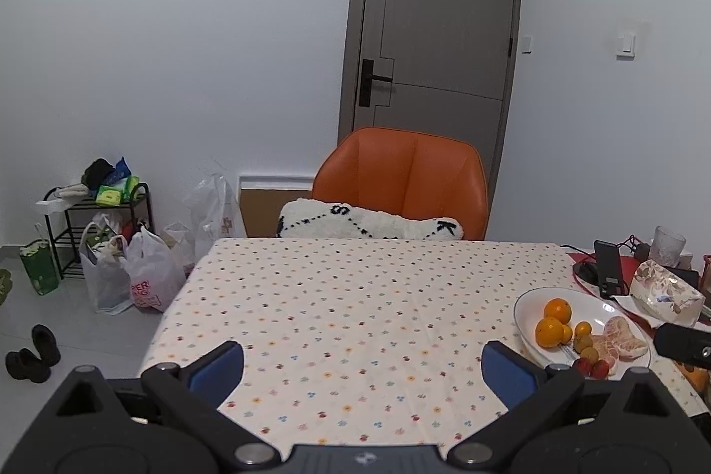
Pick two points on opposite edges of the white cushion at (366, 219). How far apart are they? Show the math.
Physical size ~ 46.3 cm
Edge pixels: (278, 217), (459, 223)
Size in the image = sqrt((459 - 278)**2 + (223 - 217)**2) = 181 px
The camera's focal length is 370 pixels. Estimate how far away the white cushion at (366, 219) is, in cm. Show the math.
Distance from the camera = focal length * physical size / size in the image = 370 * 46.3 / 181 = 94.6 cm
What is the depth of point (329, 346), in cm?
41.7
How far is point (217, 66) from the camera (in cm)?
150.3
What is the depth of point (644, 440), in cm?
5.1
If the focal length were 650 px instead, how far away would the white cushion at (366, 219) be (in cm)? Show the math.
Distance from the camera = focal length * physical size / size in the image = 650 * 46.3 / 181 = 166.3 cm
